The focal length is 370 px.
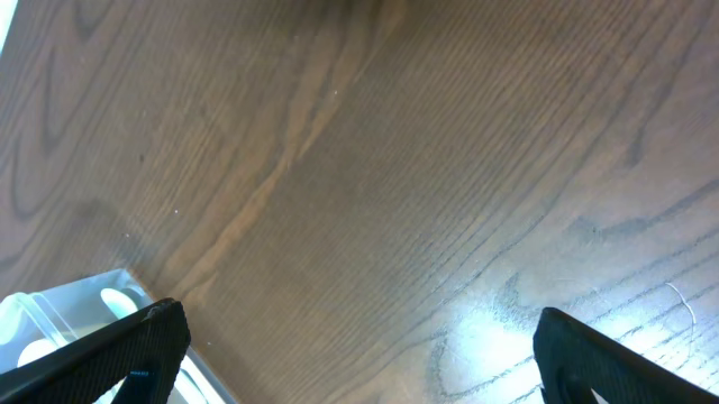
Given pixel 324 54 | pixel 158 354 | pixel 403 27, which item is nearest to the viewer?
pixel 158 354

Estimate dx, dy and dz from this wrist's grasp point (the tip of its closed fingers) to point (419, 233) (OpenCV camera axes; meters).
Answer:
(0.048, -0.009, 0.183)

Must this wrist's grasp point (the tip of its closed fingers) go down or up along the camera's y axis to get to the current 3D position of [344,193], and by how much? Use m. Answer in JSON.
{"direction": "up", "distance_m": 0.040}

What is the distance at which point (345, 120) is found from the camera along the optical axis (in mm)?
282

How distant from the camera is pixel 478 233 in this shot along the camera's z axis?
0.264 m

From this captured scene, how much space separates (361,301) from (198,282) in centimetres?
16.9

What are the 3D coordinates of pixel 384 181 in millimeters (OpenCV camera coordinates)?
(22, -15, 280)

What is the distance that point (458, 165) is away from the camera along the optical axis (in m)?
0.260

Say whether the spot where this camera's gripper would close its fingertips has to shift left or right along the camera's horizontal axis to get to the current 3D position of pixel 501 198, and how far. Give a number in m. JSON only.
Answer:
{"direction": "right", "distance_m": 0.102}

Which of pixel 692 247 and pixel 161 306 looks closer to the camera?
pixel 161 306

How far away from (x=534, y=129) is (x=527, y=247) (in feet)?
0.267

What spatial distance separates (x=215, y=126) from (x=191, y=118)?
0.027 metres

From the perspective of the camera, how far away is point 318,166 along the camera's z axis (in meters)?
0.296

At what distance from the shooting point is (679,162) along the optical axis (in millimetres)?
218

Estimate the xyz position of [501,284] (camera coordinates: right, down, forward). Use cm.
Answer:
(10.6, 6.1, 26.5)

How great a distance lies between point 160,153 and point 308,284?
19.1cm

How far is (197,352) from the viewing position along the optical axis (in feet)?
1.226

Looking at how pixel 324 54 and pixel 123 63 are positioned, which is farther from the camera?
pixel 123 63

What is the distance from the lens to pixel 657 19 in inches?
8.26

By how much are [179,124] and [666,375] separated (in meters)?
0.362

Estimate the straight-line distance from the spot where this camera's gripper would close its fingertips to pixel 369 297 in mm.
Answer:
211

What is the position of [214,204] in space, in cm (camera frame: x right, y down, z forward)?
(-13.1, 0.4, 33.6)

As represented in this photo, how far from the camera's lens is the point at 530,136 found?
242 millimetres

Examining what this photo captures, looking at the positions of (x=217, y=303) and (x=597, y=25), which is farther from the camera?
(x=217, y=303)

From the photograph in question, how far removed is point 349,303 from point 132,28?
1.050 feet

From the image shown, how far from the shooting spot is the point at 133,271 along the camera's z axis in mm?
385

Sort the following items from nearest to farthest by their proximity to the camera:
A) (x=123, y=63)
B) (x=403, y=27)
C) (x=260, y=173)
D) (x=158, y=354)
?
(x=158, y=354) → (x=403, y=27) → (x=260, y=173) → (x=123, y=63)
